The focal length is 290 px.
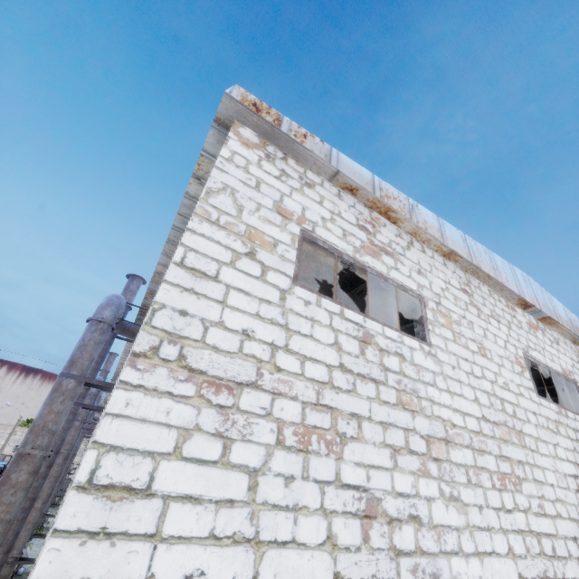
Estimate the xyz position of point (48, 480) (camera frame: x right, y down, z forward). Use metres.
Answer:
(-12.92, 10.25, 15.52)

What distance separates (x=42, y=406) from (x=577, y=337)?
49.1ft

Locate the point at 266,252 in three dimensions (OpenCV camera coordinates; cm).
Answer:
(-31, -49, 388)

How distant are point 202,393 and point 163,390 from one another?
1.13 feet

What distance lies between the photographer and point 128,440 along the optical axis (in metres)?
2.27

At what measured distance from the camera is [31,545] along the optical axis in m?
21.4

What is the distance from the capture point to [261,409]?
2.95 meters

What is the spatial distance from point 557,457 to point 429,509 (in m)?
4.28

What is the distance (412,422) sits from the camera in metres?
4.01

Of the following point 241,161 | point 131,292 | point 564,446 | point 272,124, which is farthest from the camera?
point 131,292

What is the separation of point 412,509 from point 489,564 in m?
1.44

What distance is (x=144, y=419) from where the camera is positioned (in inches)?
93.8

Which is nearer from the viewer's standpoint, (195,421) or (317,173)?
(195,421)

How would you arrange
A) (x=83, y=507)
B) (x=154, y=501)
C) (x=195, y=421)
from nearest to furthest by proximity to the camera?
(x=83, y=507) → (x=154, y=501) → (x=195, y=421)

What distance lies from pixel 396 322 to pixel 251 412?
868 cm

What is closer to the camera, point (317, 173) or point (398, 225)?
point (317, 173)

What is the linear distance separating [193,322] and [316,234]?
2494mm

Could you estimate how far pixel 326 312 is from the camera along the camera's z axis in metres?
4.01

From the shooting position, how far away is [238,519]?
244cm

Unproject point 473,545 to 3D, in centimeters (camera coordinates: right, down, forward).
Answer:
(234, 324, 367)

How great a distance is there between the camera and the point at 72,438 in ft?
55.0

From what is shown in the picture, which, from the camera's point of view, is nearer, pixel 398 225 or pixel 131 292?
pixel 398 225

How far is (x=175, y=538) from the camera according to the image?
85.6 inches
